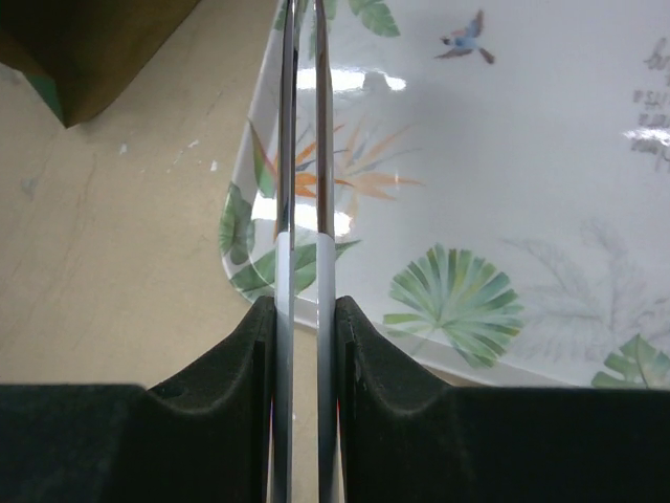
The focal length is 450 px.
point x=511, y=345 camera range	24.7 cm.
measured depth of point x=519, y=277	24.6 cm.
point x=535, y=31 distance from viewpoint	24.7 cm.
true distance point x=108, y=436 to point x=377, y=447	4.2 cm.
